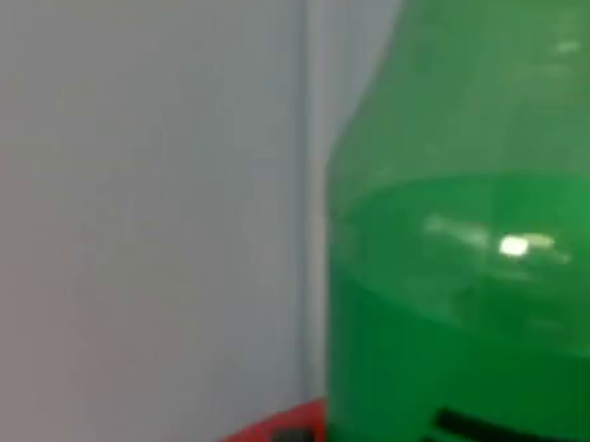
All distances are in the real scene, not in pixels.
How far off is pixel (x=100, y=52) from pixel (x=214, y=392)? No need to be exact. 6 inches
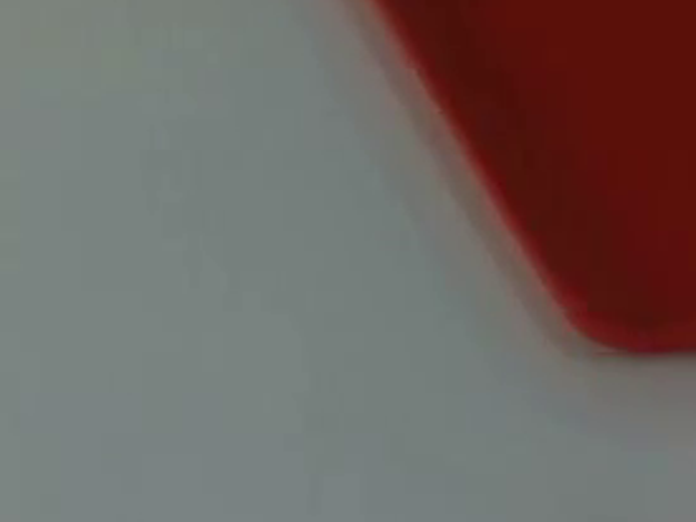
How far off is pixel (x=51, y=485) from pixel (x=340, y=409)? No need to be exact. 3 inches
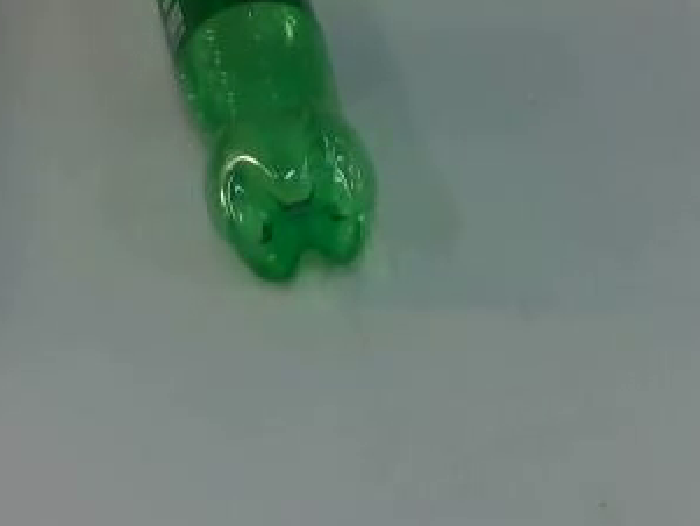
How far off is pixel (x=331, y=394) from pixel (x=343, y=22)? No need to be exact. 8 inches
